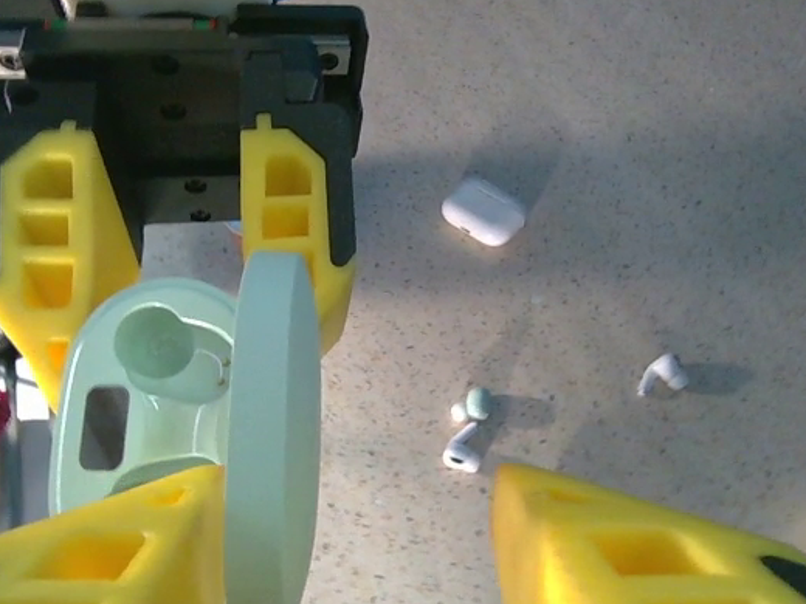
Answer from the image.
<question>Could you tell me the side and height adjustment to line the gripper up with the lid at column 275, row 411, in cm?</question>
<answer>1.2 cm to the left and 1.9 cm up.</answer>
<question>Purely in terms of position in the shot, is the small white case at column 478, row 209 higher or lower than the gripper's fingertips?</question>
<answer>In the shot, the small white case at column 478, row 209 appears higher than the gripper's fingertips.</answer>
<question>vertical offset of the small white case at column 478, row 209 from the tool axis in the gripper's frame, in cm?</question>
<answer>It's 8.7 cm down in the gripper's frame.</answer>
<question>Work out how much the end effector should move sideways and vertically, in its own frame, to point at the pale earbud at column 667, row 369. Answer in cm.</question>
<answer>It's 19.1 cm to the right and 14.7 cm down in the gripper's frame.</answer>
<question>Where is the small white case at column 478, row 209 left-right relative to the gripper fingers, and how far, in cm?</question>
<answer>Estimate: 8.9 cm to the right.</answer>
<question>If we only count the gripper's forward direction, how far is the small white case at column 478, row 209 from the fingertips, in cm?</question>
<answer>The small white case at column 478, row 209: 35.7 cm.</answer>
